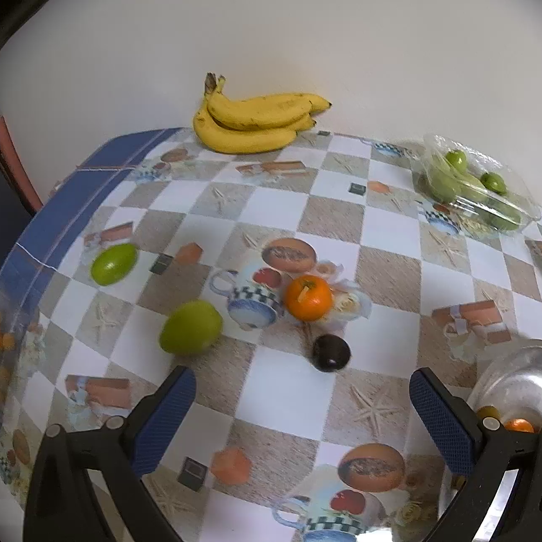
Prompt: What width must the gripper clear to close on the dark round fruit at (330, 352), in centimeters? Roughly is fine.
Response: Around 3 centimeters.

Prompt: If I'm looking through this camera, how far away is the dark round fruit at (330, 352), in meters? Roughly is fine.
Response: Around 0.18 meters.

